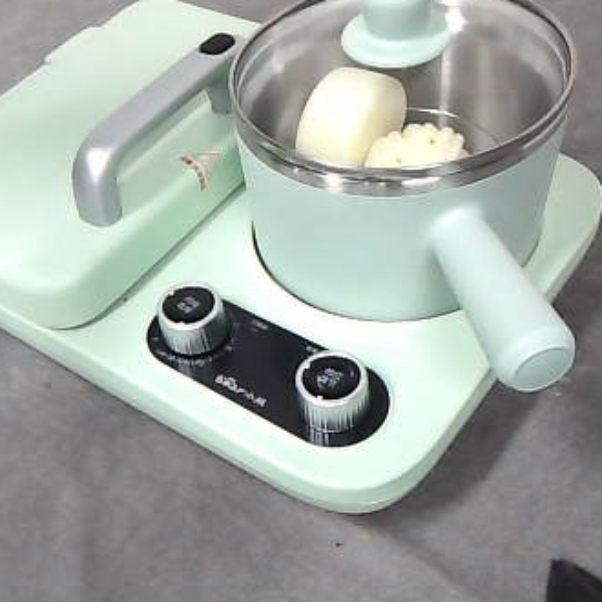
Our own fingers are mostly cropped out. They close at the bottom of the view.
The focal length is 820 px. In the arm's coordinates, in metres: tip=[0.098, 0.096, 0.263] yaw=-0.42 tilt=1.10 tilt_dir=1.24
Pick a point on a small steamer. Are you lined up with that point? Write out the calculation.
Small steamer: pixel (400, 232)
Spot straight below the gripper: below the picture
Gap right in the picture ≈ 0.048 m
Gap up in the picture ≈ 0.231 m
Picture right, in the arm's axes = (cos(yaw), sin(yaw)) = (cos(-0.42), sin(-0.42)) = (0.913, -0.408)
Picture up, in the arm's axes = (-sin(yaw), cos(yaw)) = (0.408, 0.913)
Move = gap right × picture right + gap up × picture up = 0.048 × (0.913, -0.408) + 0.231 × (0.408, 0.913) = (0.138, 0.191) m
New position = tip + move = (0.098, 0.096) + (0.138, 0.191) = (0.236, 0.287) m
Length of the move = √(0.138² + 0.191²) = 0.236 m
Lined up (within 0.02 m)? 0.236 ≥ 0.02, so no
